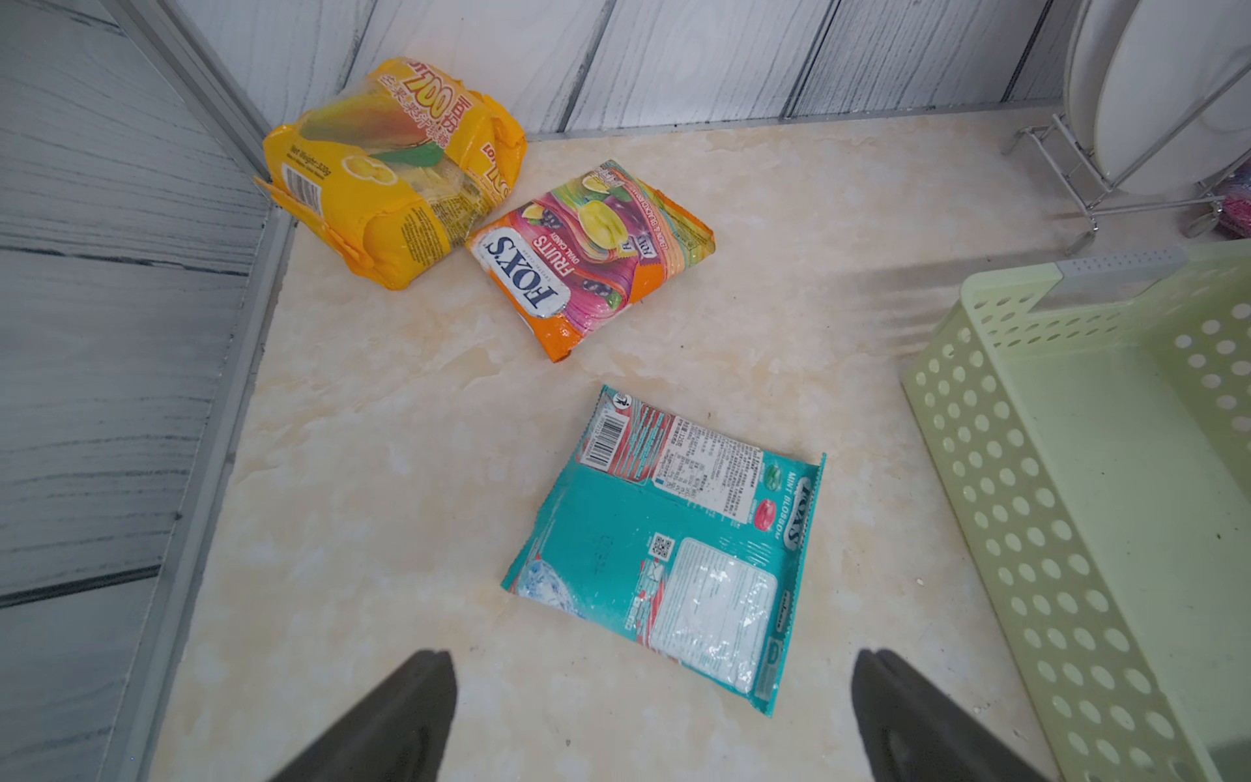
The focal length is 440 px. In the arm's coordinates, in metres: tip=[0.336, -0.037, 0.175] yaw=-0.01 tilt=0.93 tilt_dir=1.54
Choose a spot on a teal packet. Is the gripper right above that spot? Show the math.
Teal packet: at (666, 544)
Spot straight below the gripper: (634, 653)
Error right in the picture ≈ 0.018 m
Error up in the picture ≈ 0.052 m
Picture right, in the arm's axes = (cos(yaw), sin(yaw)) = (cos(-0.01), sin(-0.01)) = (1.000, -0.010)
Picture up, in the arm's axes = (-sin(yaw), cos(yaw)) = (0.010, 1.000)
Move = error right × picture right + error up × picture up = 0.018 × (1.000, -0.010) + 0.052 × (0.010, 1.000) = (0.019, 0.052) m
Goal = tip + move = (0.336, -0.037) + (0.019, 0.052) = (0.355, 0.015) m
Distance to move = √(0.019² + 0.052²) = 0.055 m
Lined up (within 0.02 m)? 0.055 ≥ 0.02, so no
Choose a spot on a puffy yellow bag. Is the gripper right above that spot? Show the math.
Puffy yellow bag: at (397, 164)
Spot straight below the gripper: (634, 653)
Error right in the picture ≈ -0.175 m
Error up in the picture ≈ 0.302 m
Picture right, in the arm's axes = (cos(yaw), sin(yaw)) = (cos(-0.01), sin(-0.01)) = (1.000, -0.010)
Picture up, in the arm's axes = (-sin(yaw), cos(yaw)) = (0.010, 1.000)
Move = error right × picture right + error up × picture up = -0.175 × (1.000, -0.010) + 0.302 × (0.010, 1.000) = (-0.172, 0.304) m
Goal = tip + move = (0.336, -0.037) + (-0.172, 0.304) = (0.164, 0.267) m
Distance to move = √((-0.172)² + 0.304²) = 0.349 m
Lined up (within 0.02 m)? 0.349 ≥ 0.02, so no
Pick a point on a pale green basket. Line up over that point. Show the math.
Pale green basket: at (1083, 411)
Spot straight below the gripper: (634, 653)
Error right in the picture ≈ 0.299 m
Error up in the picture ≈ 0.132 m
Picture right, in the arm's axes = (cos(yaw), sin(yaw)) = (cos(-0.01), sin(-0.01)) = (1.000, -0.010)
Picture up, in the arm's axes = (-sin(yaw), cos(yaw)) = (0.010, 1.000)
Move = error right × picture right + error up × picture up = 0.299 × (1.000, -0.010) + 0.132 × (0.010, 1.000) = (0.300, 0.129) m
Goal = tip + move = (0.336, -0.037) + (0.300, 0.129) = (0.636, 0.092) m
Distance to move = √(0.300² + 0.129²) = 0.327 m
Lined up before moving (within 0.02 m)? 0.327 ≥ 0.02, so no
